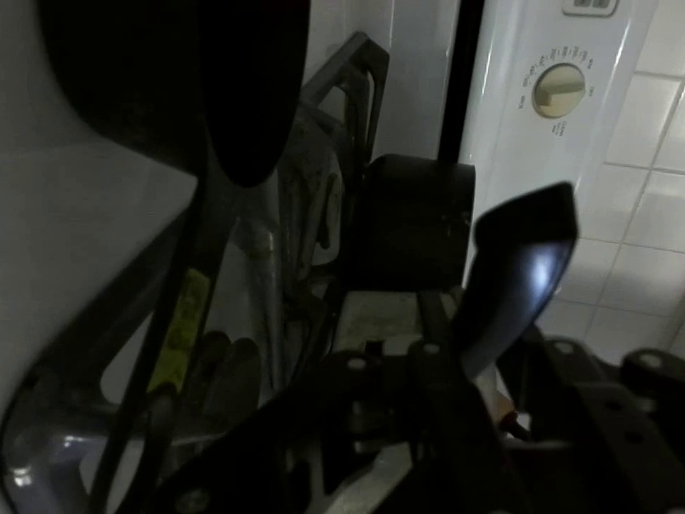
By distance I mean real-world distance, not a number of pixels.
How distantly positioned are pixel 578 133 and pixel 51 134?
1.718 feet

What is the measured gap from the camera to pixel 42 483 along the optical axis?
0.419 ft

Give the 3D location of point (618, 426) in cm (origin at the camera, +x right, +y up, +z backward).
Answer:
(4.8, -3.0, -8.8)

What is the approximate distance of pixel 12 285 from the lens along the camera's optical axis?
11.8cm

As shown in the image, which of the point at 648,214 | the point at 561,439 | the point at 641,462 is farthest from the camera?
the point at 648,214

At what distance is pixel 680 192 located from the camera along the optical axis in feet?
2.083

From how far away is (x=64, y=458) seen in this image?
128mm

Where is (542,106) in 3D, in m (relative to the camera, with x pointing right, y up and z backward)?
(0.200, 0.151, -0.512)

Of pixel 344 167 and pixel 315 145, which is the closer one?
pixel 315 145

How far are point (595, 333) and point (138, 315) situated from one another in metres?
0.770

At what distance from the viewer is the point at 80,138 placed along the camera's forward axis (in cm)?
13.2

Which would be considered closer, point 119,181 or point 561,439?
point 561,439

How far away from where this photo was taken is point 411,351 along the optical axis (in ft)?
0.421

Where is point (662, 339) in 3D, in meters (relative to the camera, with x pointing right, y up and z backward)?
(0.475, -0.122, -0.747)

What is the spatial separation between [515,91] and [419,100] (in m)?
0.102

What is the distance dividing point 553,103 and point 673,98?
18.8cm

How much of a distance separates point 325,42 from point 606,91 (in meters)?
0.308

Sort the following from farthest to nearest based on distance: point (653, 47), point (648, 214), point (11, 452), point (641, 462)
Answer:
point (648, 214), point (653, 47), point (11, 452), point (641, 462)

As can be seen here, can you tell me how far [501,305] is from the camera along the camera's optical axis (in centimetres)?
12.0

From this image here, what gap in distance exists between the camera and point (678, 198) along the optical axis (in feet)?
2.095

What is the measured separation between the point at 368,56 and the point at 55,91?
0.376 metres

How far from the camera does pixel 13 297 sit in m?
0.119

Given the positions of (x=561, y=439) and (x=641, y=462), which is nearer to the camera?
(x=641, y=462)
